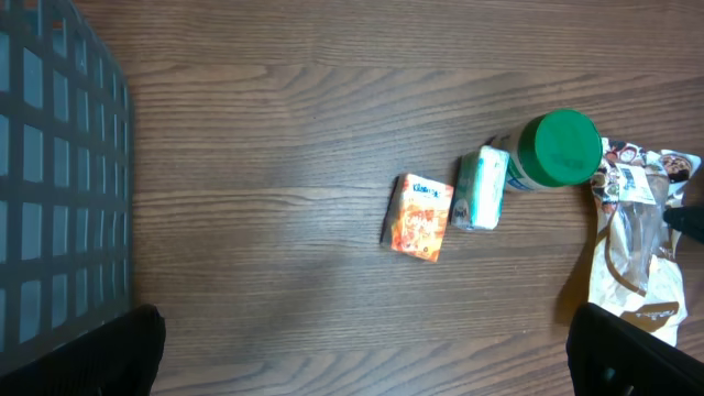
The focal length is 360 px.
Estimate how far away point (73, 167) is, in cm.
19.9
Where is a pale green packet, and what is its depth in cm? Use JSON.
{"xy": [477, 199], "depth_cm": 32.3}
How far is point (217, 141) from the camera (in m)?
0.340
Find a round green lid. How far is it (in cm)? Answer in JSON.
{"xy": [561, 139], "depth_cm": 30.2}
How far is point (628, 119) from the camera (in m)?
0.412
